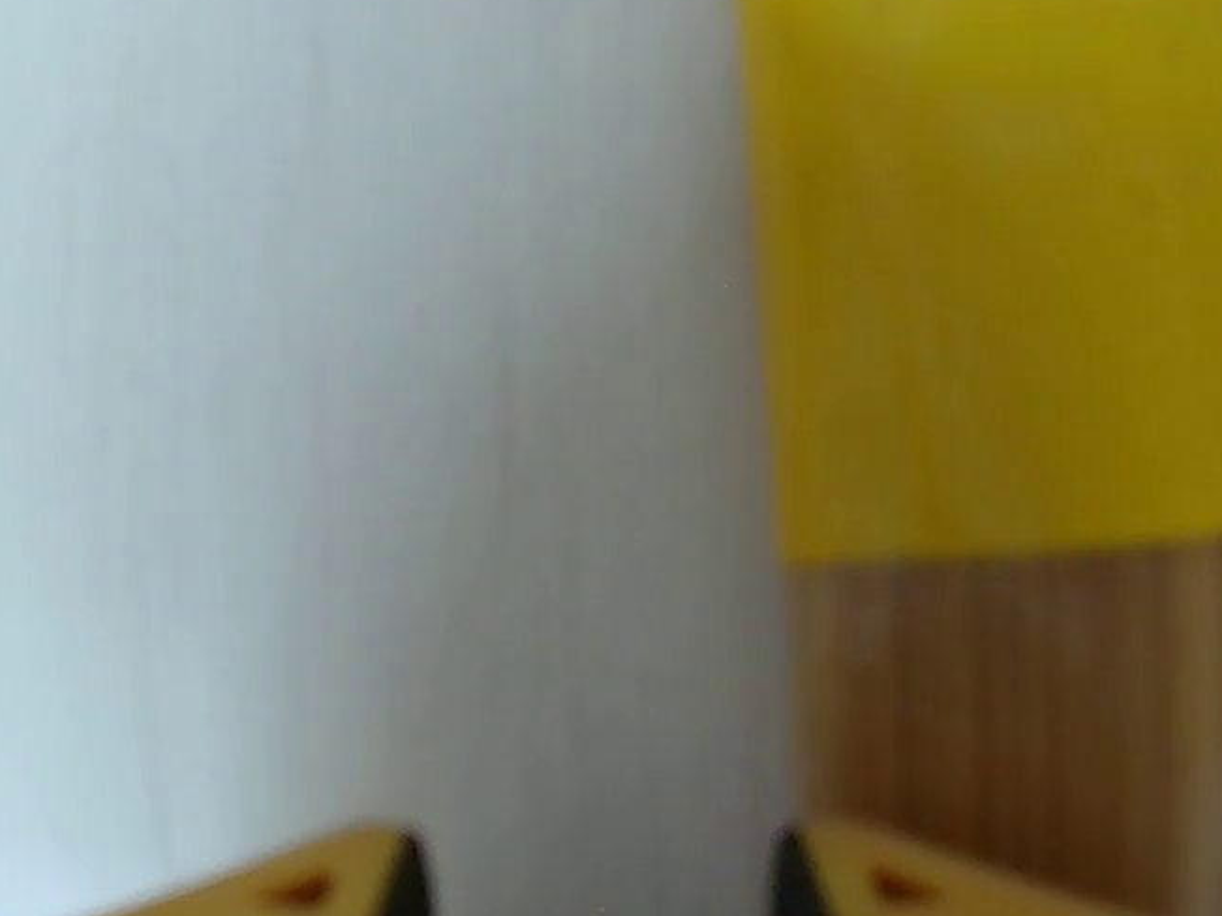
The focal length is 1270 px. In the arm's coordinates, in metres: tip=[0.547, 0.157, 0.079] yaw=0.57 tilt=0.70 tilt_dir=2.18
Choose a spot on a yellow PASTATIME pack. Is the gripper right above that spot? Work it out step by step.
Yellow PASTATIME pack: pixel (1192, 154)
Going straight down, the gripper lands at: (633, 870)
Offset right in the picture ≈ 0.042 m
Offset up in the picture ≈ 0.055 m
Picture right, in the arm's axes = (cos(yaw), sin(yaw)) = (cos(0.57), sin(0.57)) = (0.842, 0.540)
Picture up, in the arm's axes = (-sin(yaw), cos(yaw)) = (-0.540, 0.842)
Move = offset right × picture right + offset up × picture up = 0.042 × (0.842, 0.540) + 0.055 × (-0.540, 0.842) = (0.006, 0.069) m
Goal = tip + move = (0.547, 0.157) + (0.006, 0.069) = (0.553, 0.226) m
Distance to move = √(0.006² + 0.069²) = 0.069 m
Lined up (within 0.02 m)? 0.069 ≥ 0.02, so no
